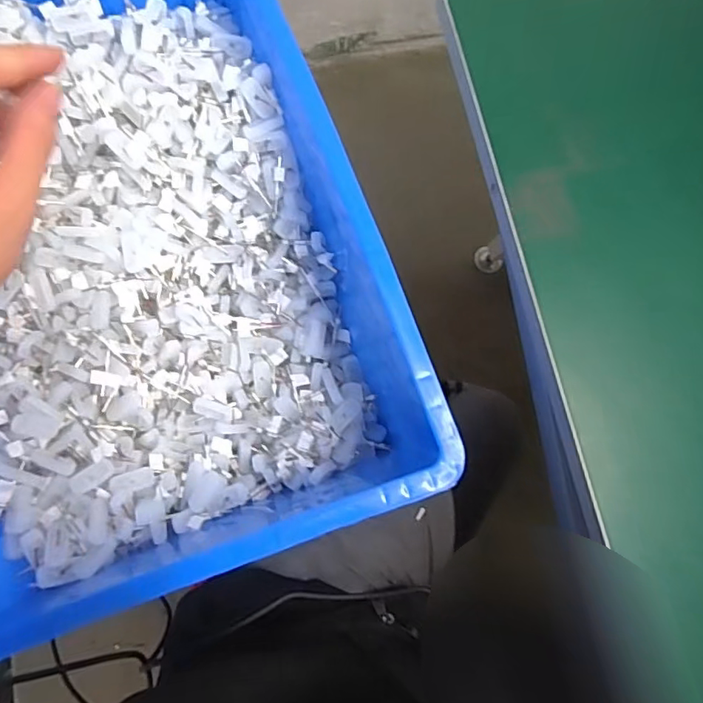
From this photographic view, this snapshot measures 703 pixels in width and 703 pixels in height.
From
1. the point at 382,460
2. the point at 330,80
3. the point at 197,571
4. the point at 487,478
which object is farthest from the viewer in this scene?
the point at 330,80

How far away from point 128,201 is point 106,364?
0.577ft

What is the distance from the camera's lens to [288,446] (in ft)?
1.819

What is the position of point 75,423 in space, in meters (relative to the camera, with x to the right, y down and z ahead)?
(-0.278, 0.072, 0.494)

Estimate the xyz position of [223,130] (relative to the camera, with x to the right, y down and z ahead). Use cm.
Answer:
(-13.2, -22.4, 50.5)

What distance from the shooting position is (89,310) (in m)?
0.521

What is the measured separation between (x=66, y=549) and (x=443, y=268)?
1.009 m

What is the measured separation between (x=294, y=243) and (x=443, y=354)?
75.8cm

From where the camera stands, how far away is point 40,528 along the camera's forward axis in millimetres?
454

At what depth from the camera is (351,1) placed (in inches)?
42.05

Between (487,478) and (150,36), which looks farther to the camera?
(487,478)

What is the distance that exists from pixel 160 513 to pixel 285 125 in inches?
15.99

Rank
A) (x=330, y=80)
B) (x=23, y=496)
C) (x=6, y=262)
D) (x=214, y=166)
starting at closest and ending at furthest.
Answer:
(x=6, y=262), (x=23, y=496), (x=214, y=166), (x=330, y=80)

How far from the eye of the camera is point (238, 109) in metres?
0.513

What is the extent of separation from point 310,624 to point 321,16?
44.68 inches

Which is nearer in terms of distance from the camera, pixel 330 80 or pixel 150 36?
pixel 150 36

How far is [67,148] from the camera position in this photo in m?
0.477

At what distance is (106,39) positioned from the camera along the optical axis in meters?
0.476

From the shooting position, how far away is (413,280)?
1.309 m

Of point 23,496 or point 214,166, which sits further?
point 214,166

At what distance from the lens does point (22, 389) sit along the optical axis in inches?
18.73

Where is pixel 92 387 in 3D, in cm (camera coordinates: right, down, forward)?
(-27.0, 3.7, 51.4)

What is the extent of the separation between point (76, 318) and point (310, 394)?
263 millimetres
